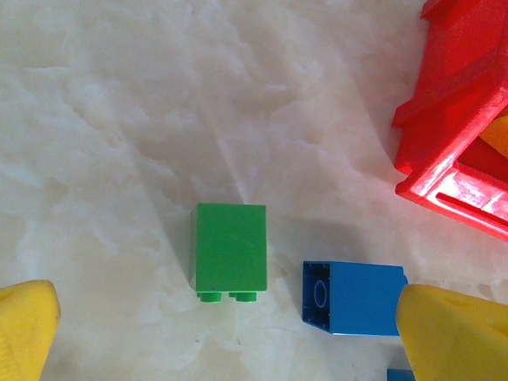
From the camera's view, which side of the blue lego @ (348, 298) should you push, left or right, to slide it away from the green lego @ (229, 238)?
left

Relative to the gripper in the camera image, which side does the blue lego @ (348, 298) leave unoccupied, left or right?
left

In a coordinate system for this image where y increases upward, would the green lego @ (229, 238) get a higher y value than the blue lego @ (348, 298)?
yes

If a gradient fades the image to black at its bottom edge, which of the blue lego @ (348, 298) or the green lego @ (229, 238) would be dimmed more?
the blue lego

